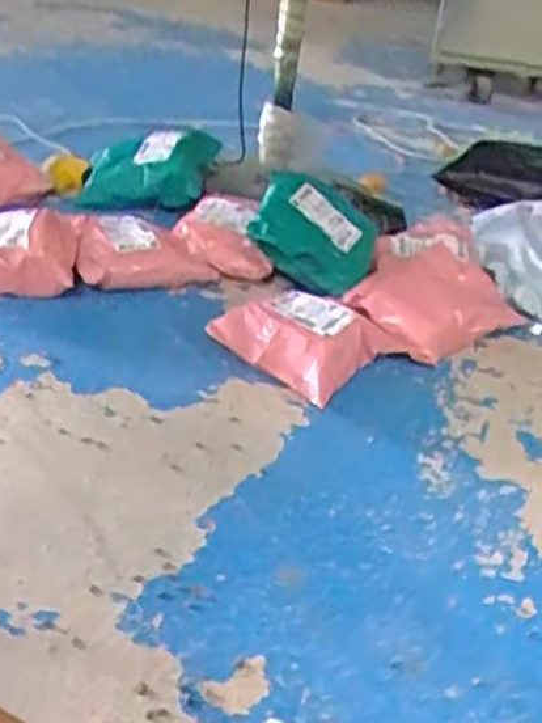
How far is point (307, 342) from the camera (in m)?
1.317
